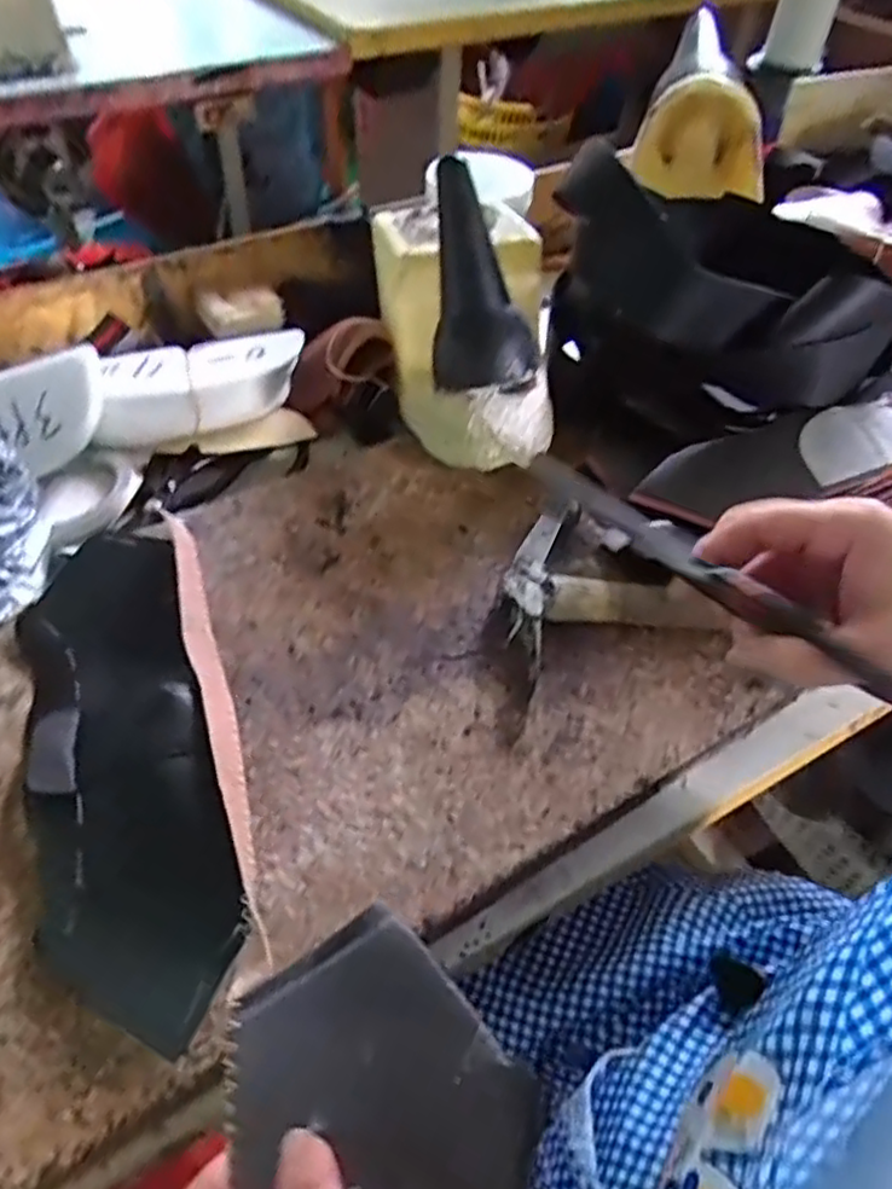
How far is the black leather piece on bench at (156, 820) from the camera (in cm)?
37.5
